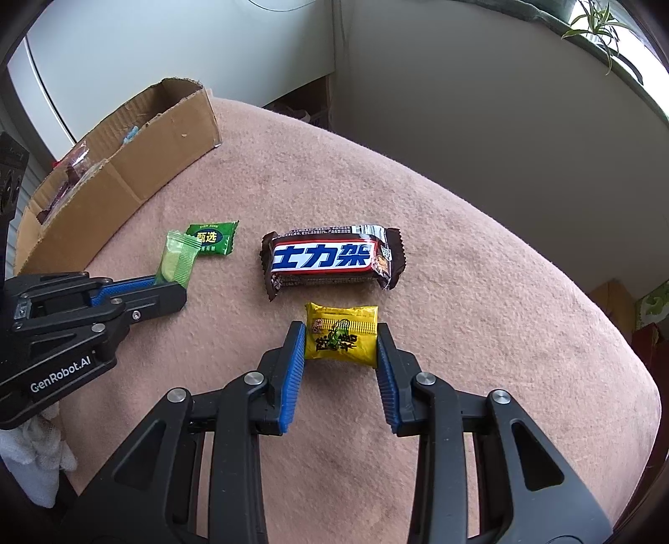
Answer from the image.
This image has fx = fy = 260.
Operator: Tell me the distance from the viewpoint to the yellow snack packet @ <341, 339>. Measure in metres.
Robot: 0.108 m
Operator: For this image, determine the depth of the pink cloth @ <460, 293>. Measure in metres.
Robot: 0.138 m
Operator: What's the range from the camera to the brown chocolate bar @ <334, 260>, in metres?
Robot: 0.130 m
